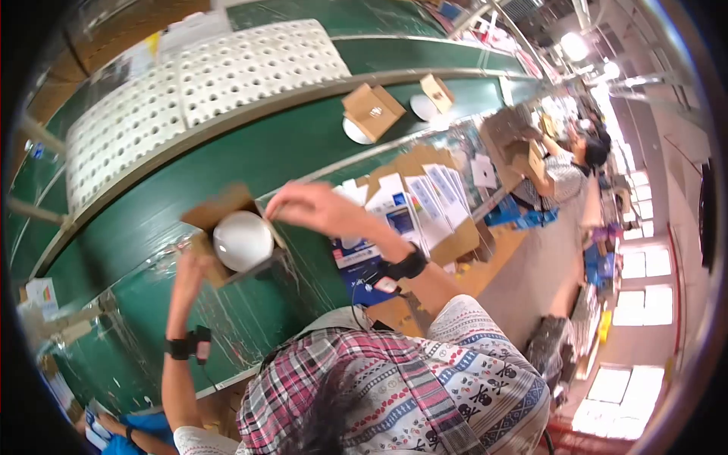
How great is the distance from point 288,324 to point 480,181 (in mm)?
908

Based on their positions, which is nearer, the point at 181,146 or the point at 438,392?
the point at 438,392

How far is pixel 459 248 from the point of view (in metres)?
0.673

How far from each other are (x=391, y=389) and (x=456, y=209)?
0.601m

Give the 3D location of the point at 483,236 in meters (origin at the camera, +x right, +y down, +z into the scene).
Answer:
(0.818, 0.119, 1.392)

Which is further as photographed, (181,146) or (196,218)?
(181,146)

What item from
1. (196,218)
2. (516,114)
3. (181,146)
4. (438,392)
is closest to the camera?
(438,392)

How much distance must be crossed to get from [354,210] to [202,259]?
26.3 centimetres

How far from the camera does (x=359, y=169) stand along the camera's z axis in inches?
26.21

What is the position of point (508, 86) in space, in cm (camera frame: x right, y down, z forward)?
(98.0, -87.2, 113.2)

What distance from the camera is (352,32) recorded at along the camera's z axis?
72.4 cm

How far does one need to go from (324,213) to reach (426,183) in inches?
17.91

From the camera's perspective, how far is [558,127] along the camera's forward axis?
1475mm

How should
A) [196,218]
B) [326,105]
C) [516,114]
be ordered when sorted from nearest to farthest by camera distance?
[196,218]
[326,105]
[516,114]

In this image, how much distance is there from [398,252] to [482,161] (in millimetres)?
836

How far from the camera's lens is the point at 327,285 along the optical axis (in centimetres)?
62.1

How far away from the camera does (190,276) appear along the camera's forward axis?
27.5 cm

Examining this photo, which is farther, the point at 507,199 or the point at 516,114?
the point at 507,199

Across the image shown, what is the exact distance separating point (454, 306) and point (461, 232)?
41.1 cm

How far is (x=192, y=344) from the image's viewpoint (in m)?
0.266

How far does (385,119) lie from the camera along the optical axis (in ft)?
2.076

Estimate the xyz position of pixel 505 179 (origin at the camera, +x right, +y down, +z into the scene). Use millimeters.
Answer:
(717, -189, 987)

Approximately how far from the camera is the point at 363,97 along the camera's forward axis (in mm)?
602
